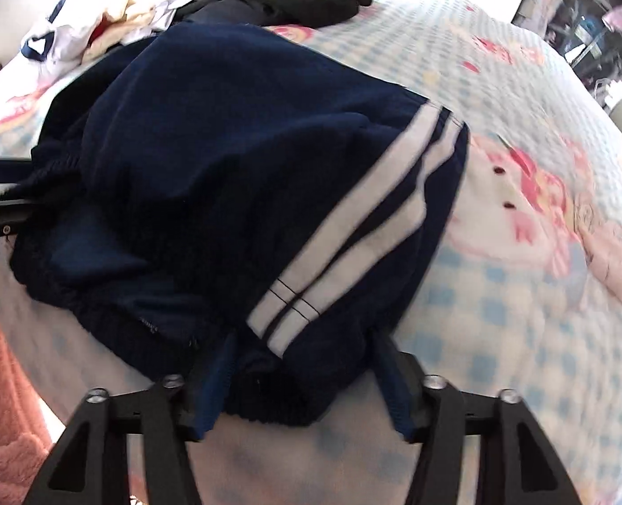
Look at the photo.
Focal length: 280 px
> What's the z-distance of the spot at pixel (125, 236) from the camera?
10.9 cm from the camera.
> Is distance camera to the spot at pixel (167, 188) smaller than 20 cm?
yep
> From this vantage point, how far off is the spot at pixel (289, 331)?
About 9.4 cm.
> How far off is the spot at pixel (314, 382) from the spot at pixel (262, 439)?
Around 3.6 cm, point to point.
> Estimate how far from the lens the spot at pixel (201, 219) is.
Roughly 10.0 cm from the viewpoint.
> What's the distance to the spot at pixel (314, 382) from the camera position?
Maybe 9.1 cm.
